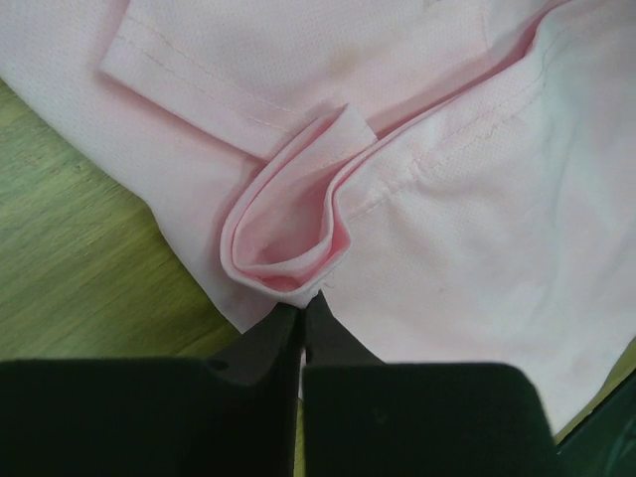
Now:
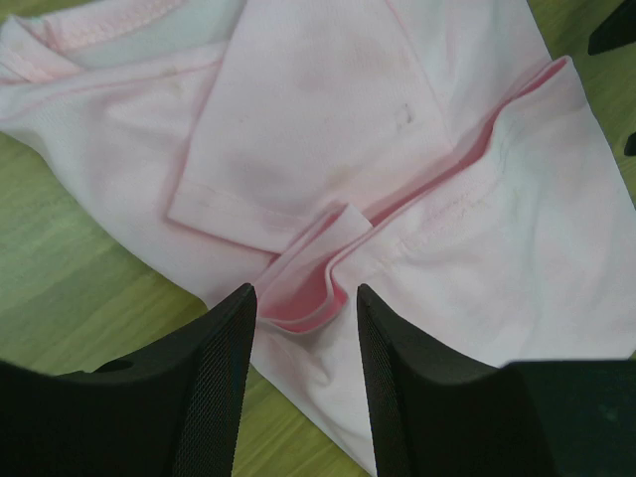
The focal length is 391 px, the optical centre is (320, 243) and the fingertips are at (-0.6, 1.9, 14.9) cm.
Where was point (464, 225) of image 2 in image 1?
[492, 146]
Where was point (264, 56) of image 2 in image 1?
out of view
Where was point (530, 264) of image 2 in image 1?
[554, 213]
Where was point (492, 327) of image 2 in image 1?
[505, 284]
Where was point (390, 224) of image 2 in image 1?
[403, 135]
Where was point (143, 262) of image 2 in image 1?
[59, 134]
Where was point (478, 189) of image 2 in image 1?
[514, 100]
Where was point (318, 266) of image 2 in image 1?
[313, 185]
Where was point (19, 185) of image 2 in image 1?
out of view
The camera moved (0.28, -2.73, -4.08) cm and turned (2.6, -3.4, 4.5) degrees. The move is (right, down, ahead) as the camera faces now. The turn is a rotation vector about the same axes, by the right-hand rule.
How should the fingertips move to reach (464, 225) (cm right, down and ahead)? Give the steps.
In image 1: (492, 146)
Lens distortion: small
Corrected for the turn = (492, 146) rotated by (-2.6, 3.4, -4.5) degrees = (511, 148)
Disparity in y = 148 - 225 = -77 px
Pixels from centre = 148 - 243 = -95 px
Depth = (focal length × move down - pixels from centre × move ahead) / disparity = (391 × (-2.73) - (-95) × (-4.08)) / (-77) = (-1067.43 - 387.6) / (-77) = -1455.03 / (-77) = 18.9 cm
Right of the camera = (x - centre x) × depth / focal length = (464 - 320) × 18.9 / 391 = 7.0 cm
Down from the camera = (y - centre y) × depth / focal length = (225 - 243) × 18.9 / 391 = -0.9 cm
From the fingertips = (right, down, depth) - fingertips = (7.0, -0.9, 18.9) - (-0.6, 1.9, 14.9) = (7.6, -2.8, 4.0) cm
If I closed now, would that point be between the fingertips? no
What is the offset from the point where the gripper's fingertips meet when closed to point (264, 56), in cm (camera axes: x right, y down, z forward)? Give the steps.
In image 1: out of view, so can't triangulate
Depth ≈ 15.8 cm
Right of the camera = (x - centre x) × depth / focal length = (264 - 320) × 15.8 / 391 = -2.3 cm
Down from the camera = (y - centre y) × depth / focal length = (56 - 243) × 15.8 / 391 = -7.6 cm
From the fingertips = (right, down, depth) - fingertips = (-2.3, -7.6, 15.8) - (-0.6, 1.9, 14.9) = (-1.7, -9.5, 0.9) cm
If I closed now, would that point be between the fingertips? no
